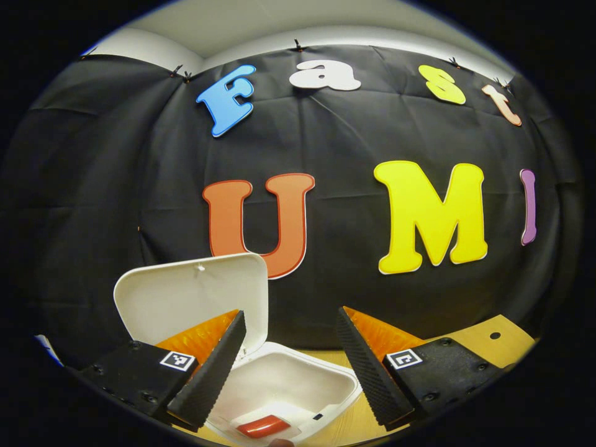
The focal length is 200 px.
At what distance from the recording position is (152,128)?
1.738 ft

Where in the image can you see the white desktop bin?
(297,382)

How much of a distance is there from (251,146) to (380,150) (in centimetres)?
34.2

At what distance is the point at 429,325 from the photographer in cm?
41.3

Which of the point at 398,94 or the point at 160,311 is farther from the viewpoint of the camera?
the point at 398,94

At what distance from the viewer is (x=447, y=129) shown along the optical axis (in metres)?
0.402

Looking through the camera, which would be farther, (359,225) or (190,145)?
(190,145)

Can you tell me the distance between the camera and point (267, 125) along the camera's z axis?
502 mm

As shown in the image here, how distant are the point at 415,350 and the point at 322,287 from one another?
39.9cm

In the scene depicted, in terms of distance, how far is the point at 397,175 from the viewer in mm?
420

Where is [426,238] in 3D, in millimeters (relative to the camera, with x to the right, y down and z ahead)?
(307, 38, 404)

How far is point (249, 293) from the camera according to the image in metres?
0.223

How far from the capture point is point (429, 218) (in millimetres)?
403

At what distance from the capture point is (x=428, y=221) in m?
0.403

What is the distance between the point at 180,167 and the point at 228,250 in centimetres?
33.7

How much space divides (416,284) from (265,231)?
1.330ft

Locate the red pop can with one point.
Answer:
(262, 426)

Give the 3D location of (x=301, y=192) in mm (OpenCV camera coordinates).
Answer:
(8, -83, 465)
